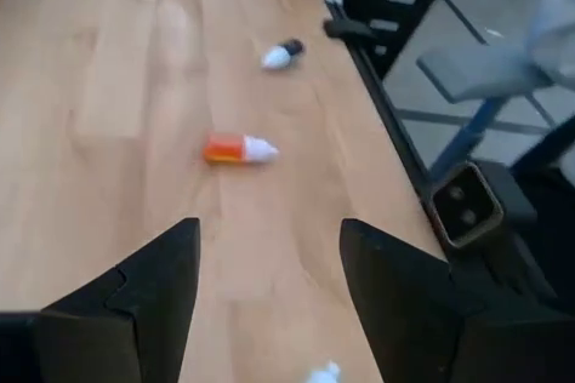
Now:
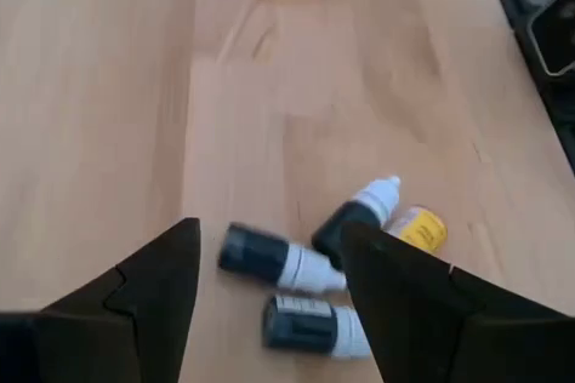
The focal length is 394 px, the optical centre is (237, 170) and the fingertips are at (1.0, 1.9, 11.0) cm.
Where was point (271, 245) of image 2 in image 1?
out of view
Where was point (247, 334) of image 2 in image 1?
out of view
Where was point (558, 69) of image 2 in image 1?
[456, 239]
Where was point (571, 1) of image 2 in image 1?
[457, 186]
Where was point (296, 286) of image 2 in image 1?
out of view
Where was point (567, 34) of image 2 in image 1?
[458, 212]
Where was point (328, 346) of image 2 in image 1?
out of view
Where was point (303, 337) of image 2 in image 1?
out of view
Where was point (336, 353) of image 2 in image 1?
out of view
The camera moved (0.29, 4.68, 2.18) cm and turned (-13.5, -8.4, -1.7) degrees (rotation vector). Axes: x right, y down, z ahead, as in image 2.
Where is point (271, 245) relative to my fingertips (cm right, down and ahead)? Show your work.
Match in image 1: out of view, so can't triangulate
Estimated depth ~ 15.3 cm
Right of the camera = (x - centre x) * depth / focal length = (271 - 237) * 15.3 / 394 = 1.3 cm
Down from the camera = (y - centre y) * depth / focal length = (245 - 170) * 15.3 / 394 = 2.9 cm
Offset = (right, down, depth) - fingertips = (1.3, 2.9, 15.3) - (1.0, 1.9, 11.0) = (0.3, 1.0, 4.3) cm
If I closed now, would that point be between the fingertips? no
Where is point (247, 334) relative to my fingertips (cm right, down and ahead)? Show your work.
Match in image 1: out of view, so can't triangulate
Estimated depth ~ 15.2 cm
Right of the camera = (x - centre x) * depth / focal length = (247 - 237) * 15.2 / 394 = 0.4 cm
Down from the camera = (y - centre y) * depth / focal length = (334 - 170) * 15.2 / 394 = 6.3 cm
Offset = (right, down, depth) - fingertips = (0.4, 6.3, 15.2) - (1.0, 1.9, 11.0) = (-0.6, 4.4, 4.2) cm
If I closed now, would that point be between the fingertips? no
